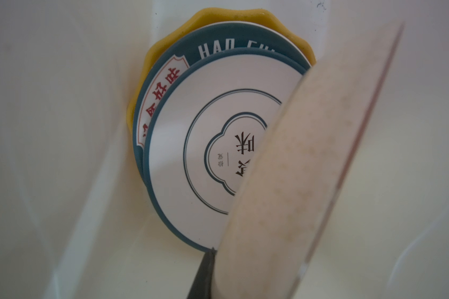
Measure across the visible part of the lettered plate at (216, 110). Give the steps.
Real size ~ 15.0 cm
Edges: (163, 220), (249, 48)
Size in the image = sqrt((249 - 163)**2 + (220 - 48)**2) = 192 px
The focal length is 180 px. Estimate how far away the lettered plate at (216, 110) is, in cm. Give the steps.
Distance = focal length * real size / size in the image = 180 * 15.0 / 192 = 14.1 cm
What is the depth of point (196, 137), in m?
0.159
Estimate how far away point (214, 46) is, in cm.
14.0
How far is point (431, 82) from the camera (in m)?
0.116
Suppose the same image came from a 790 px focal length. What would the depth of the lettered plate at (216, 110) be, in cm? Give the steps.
Distance = focal length * real size / size in the image = 790 * 15.0 / 192 = 61.7 cm
